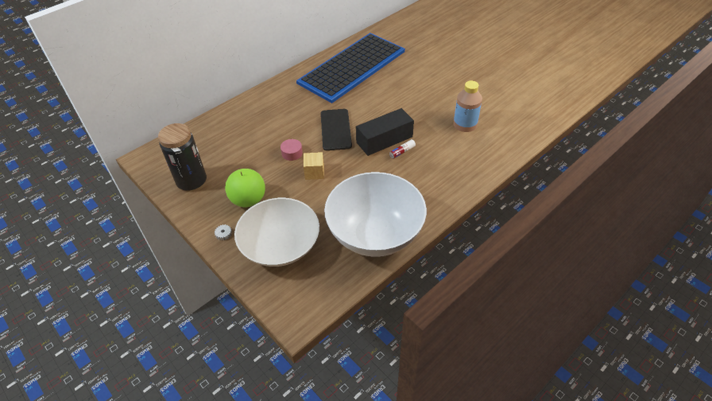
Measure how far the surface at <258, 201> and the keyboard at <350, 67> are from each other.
approx. 51.5 cm
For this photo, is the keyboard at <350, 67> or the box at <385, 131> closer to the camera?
the box
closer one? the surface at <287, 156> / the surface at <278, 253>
the surface at <278, 253>
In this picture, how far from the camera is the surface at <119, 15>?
approx. 116.3 cm
